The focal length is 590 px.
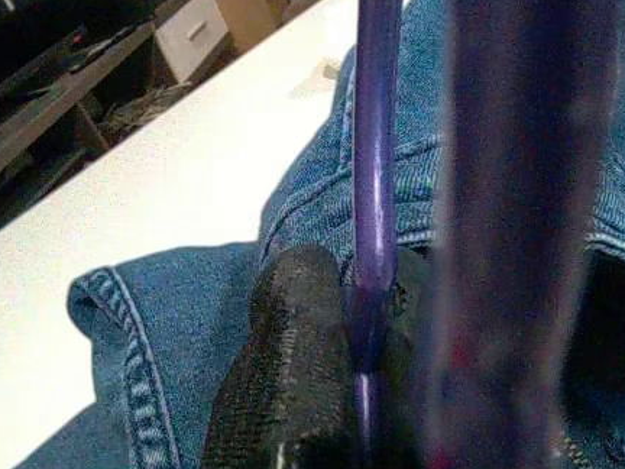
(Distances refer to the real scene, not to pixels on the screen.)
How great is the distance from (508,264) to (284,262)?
0.102 ft

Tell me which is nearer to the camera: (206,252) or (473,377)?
(473,377)

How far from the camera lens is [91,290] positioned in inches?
6.86

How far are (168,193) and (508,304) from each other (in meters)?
0.47

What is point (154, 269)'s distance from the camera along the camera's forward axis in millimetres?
181

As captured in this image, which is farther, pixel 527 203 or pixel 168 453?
pixel 168 453

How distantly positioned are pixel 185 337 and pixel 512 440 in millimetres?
111

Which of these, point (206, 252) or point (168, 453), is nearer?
point (168, 453)

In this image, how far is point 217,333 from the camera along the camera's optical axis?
0.16 m

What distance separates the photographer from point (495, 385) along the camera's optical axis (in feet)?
0.21

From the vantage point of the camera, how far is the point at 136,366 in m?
0.15

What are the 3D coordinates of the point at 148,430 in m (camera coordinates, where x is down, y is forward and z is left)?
(0.047, 0.139, 0.040)

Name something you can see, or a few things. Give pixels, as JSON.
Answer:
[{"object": "thin purple hanger", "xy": [379, 142]}]

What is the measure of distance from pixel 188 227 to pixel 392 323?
0.38 metres

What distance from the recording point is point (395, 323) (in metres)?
0.07

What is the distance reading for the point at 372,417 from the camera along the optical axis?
0.232ft

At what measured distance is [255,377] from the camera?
0.06 meters

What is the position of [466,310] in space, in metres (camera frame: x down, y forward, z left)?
(0.008, 0.065, -0.017)
